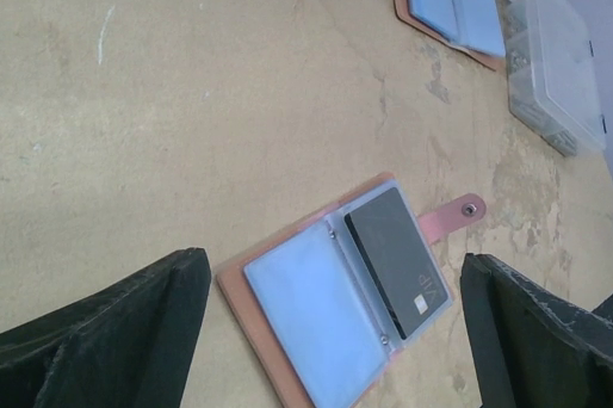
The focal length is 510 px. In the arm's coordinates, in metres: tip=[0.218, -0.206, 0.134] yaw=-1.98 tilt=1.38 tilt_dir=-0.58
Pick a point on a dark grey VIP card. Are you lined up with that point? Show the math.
Dark grey VIP card: at (403, 270)
Spot straight below the gripper: (161, 325)
Offset right in the image ≈ 0.144 m
Offset up in the image ≈ 0.053 m
Image right, in the arm's axes = (cos(yaw), sin(yaw)) = (cos(-1.98), sin(-1.98)) = (-0.398, -0.917)
Image up, in the arm's axes = (-sin(yaw), cos(yaw)) = (0.917, -0.398)
Move = offset right × image right + offset up × image up = 0.144 × (-0.398, -0.917) + 0.053 × (0.917, -0.398) = (-0.009, -0.153) m
New position = tip + move = (0.218, -0.206) + (-0.009, -0.153) = (0.209, -0.359) m
Distance to move = √((-0.009)² + (-0.153)²) = 0.153 m
Lined up (within 0.02 m)? 0.153 ≥ 0.02, so no
